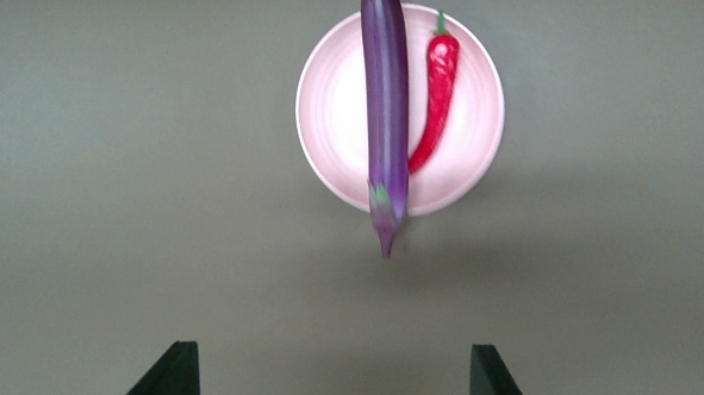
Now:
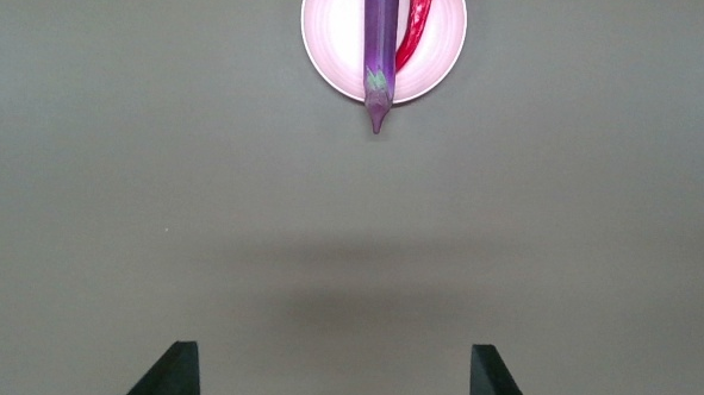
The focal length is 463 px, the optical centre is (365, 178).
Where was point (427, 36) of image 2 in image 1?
[454, 123]
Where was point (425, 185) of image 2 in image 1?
[461, 305]
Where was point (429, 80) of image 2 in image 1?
[458, 180]
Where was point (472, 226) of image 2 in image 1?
[523, 356]
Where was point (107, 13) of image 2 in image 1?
[95, 117]
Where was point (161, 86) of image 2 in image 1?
[153, 194]
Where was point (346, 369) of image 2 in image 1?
out of view
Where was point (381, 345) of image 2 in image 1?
out of view
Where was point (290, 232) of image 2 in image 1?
[302, 357]
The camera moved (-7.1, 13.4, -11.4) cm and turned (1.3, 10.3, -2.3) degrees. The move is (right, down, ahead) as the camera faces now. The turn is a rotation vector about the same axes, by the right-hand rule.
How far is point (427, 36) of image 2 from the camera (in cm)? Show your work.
Same point in image 1: (454, 123)
Lens distortion: small
Without the rotation = (454, 123) rotated by (-1.3, -10.3, 2.3) degrees = (371, 136)
Parallax in y = 136 - 36 = 100 px
Pixels from centre = 136 - 178 = -42 px
Depth = (focal length * move down - pixels from centre * move ahead) / parallax = (463 * 13.4 - (-42) * (-11.4)) / 100 = (6204.2 - 478.8) / 100 = 5725.4 / 100 = 57.3 cm
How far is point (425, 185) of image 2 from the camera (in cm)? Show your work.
Same point in image 1: (461, 305)
Lens distortion: small
Without the rotation = (461, 305) rotated by (-1.3, -10.3, 2.3) degrees = (372, 316)
Parallax in y = 316 - 185 = 131 px
Pixels from centre = 316 - 178 = 138 px
Depth = (focal length * move down - pixels from centre * move ahead) / parallax = (463 * 13.4 - 138 * (-11.4)) / 131 = (6204.2 - (-1573.2)) / 131 = 7777.4 / 131 = 59.4 cm
